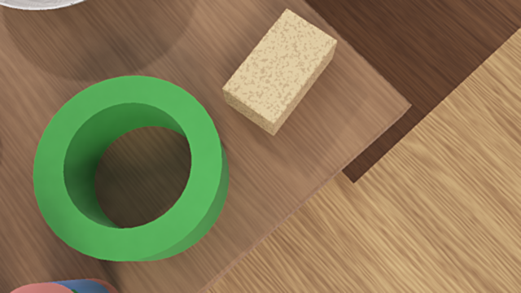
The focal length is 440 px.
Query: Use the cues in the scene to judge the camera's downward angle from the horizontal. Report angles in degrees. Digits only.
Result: 75
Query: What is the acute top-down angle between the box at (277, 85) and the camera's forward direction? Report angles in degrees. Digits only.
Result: 41
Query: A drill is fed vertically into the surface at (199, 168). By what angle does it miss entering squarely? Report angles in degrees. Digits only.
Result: 0
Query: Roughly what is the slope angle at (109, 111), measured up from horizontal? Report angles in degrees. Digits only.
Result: 89
